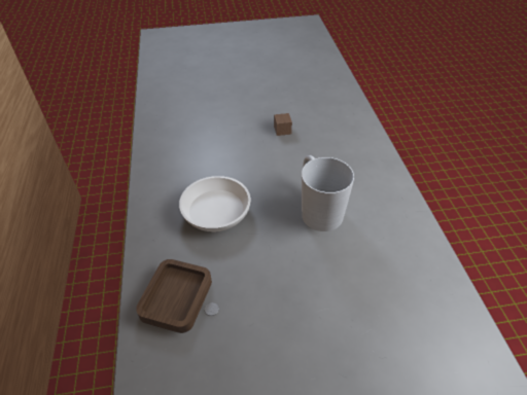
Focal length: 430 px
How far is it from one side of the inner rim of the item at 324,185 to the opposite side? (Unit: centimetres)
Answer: 7.7
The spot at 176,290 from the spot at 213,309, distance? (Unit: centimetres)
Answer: 6.1
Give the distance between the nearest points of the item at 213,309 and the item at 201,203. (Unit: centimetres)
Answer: 11.9
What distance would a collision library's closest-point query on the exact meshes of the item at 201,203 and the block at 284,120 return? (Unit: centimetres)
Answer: 17.2
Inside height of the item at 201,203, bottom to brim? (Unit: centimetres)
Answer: 2.1
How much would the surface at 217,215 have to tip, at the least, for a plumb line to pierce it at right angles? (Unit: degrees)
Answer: 0
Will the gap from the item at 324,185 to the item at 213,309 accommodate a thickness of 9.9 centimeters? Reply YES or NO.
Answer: YES
